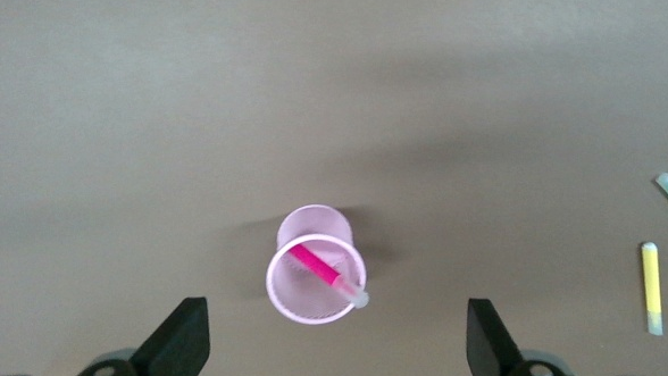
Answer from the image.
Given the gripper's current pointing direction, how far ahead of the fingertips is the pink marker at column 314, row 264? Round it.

27 centimeters more.

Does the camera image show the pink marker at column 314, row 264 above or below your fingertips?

The pink marker at column 314, row 264 appears above the fingertips in the camera image.

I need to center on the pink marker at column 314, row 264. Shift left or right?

Pretty sure it's left.

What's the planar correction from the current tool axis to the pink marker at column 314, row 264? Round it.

You'd move 4 centimeters left and 7 centimeters down.

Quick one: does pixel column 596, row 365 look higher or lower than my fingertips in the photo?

Pixel column 596, row 365 is lower in the photo.

